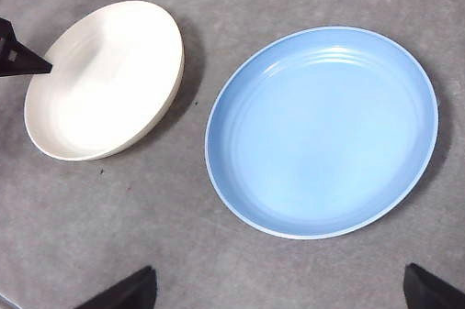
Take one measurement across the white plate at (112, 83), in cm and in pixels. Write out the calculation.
Real size: about 19.5 cm
Edge pixels: (39, 148), (171, 17)
Size in the image = sqrt((171 - 39)^2 + (148 - 17)^2) = 186 px
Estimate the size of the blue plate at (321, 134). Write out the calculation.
Real size: about 19.7 cm
Edge pixels: (214, 186), (428, 79)
Size in the image = sqrt((428 - 214)^2 + (186 - 79)^2) = 239 px
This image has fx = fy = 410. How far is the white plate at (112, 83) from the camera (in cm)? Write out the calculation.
Depth = focal length * real size / size in the image = 410 * 19.5 / 186 = 43.0 cm
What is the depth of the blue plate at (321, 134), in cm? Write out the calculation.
Depth = focal length * real size / size in the image = 410 * 19.7 / 239 = 33.8 cm
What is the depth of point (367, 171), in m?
0.34
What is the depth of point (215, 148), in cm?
37.5
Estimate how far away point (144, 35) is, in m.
0.47
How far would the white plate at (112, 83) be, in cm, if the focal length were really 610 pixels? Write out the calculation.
Depth = focal length * real size / size in the image = 610 * 19.5 / 186 = 64.0 cm
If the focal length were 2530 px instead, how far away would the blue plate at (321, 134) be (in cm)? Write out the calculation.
Depth = focal length * real size / size in the image = 2530 * 19.7 / 239 = 208.5 cm
